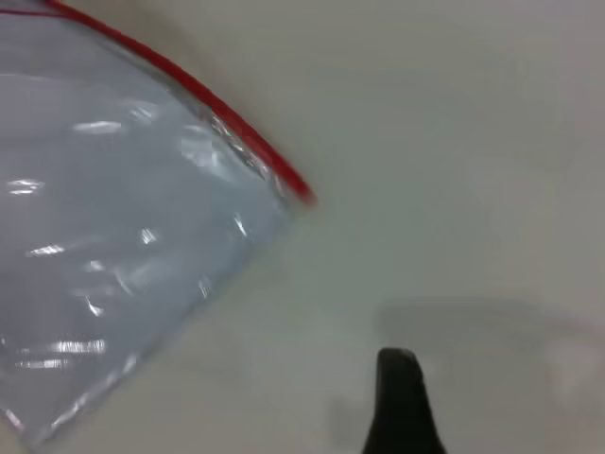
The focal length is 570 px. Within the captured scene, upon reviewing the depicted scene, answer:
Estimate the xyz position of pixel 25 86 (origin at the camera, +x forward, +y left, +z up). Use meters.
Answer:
(0.401, 0.188, 0.101)

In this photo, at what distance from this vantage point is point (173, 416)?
0.355 meters

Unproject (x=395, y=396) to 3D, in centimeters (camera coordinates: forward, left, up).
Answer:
(10.3, -1.7, -2.9)

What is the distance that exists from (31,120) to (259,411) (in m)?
0.248

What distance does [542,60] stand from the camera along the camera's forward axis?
37.8 cm

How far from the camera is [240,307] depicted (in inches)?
14.31

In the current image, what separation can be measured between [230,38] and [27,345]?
0.795 ft

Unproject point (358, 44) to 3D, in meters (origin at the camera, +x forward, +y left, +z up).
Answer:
(0.389, -0.041, 0.126)

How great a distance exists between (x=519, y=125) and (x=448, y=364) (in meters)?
0.159

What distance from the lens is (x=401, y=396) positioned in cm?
10.2

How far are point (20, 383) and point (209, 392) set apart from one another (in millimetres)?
121

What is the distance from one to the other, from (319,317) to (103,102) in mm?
207

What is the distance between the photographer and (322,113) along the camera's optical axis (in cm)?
38.2

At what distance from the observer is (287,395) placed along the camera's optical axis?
0.352 m

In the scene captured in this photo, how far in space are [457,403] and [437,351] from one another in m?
0.032

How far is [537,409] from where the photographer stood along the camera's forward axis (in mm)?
340

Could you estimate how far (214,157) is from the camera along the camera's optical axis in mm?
382

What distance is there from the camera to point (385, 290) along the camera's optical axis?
0.359m
